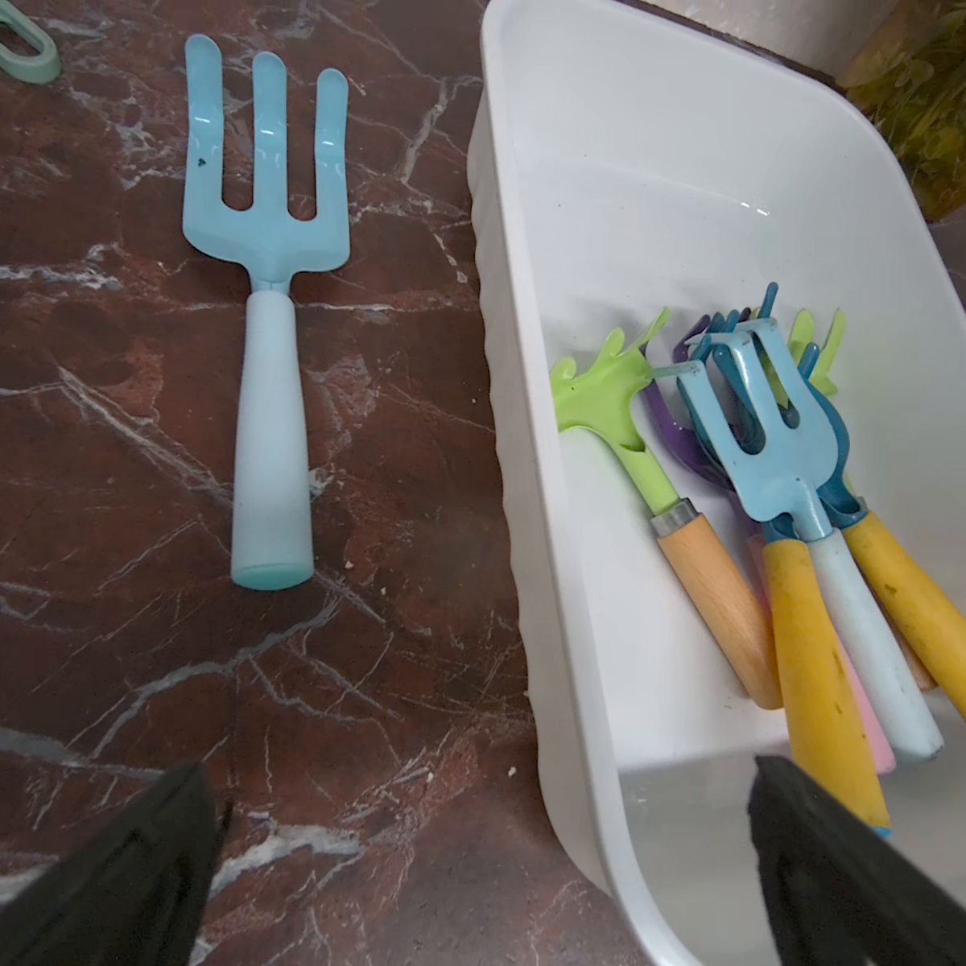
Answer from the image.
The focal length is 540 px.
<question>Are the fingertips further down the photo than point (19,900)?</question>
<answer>No.</answer>
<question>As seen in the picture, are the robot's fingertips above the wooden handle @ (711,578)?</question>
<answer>No.</answer>
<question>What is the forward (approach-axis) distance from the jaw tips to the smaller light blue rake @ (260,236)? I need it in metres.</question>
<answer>That'd be 0.176 m.</answer>
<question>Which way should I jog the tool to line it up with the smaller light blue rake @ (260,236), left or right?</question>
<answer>For the smaller light blue rake @ (260,236), it's left.</answer>
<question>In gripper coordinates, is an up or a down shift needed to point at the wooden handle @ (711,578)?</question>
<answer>In gripper coordinates, the vertical direction toward the wooden handle @ (711,578) is down.</answer>
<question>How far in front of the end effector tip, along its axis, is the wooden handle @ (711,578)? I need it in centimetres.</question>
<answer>Roughly 12.4 cm ahead of the tips.</answer>
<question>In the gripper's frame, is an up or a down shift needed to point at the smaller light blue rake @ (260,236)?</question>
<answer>In the gripper's own frame, the vertical direction toward the smaller light blue rake @ (260,236) is up.</answer>
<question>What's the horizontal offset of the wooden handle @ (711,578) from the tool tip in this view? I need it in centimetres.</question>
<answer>Close to 9.8 cm to the right.</answer>
